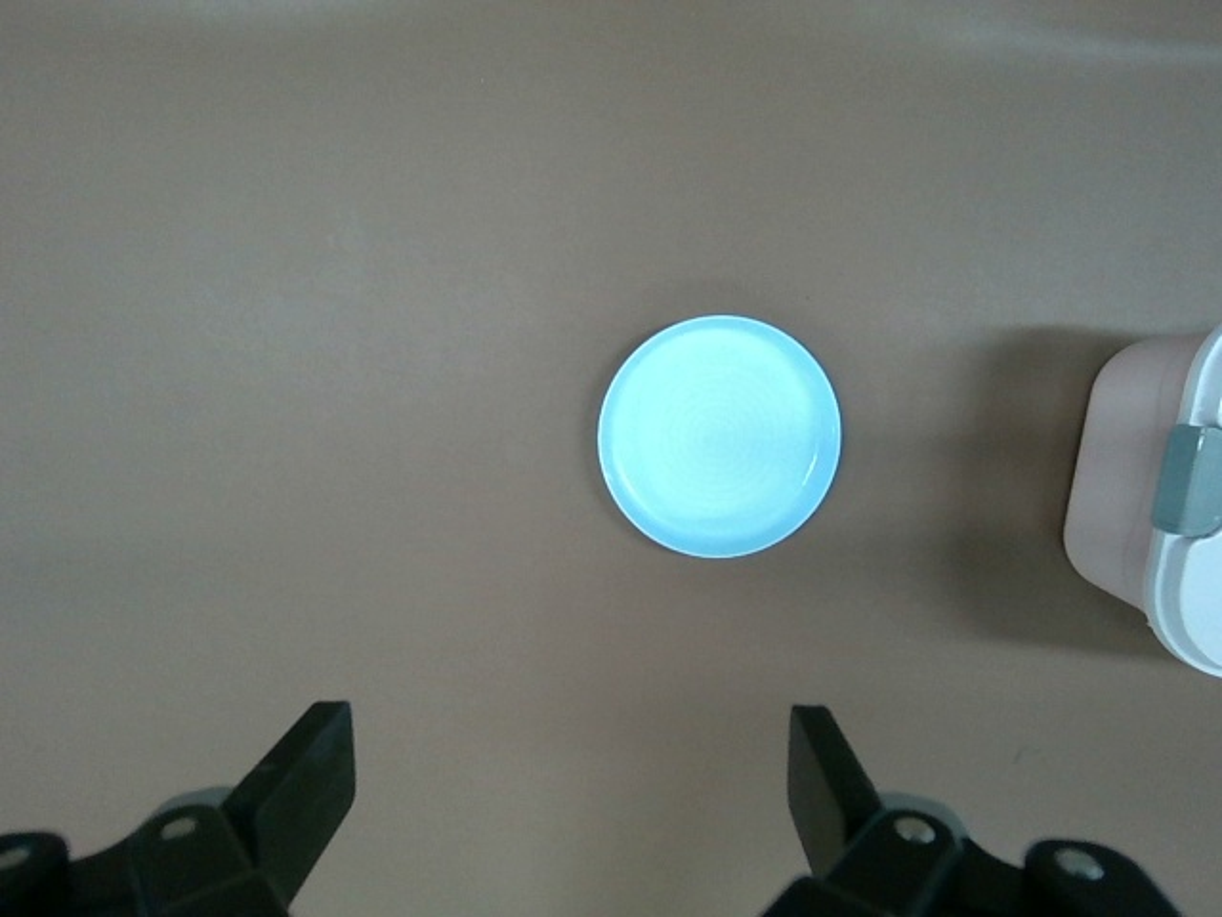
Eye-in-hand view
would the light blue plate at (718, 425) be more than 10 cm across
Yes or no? yes
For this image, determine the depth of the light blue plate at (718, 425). The estimated depth of the light blue plate at (718, 425) from the camera is 58.0 cm.
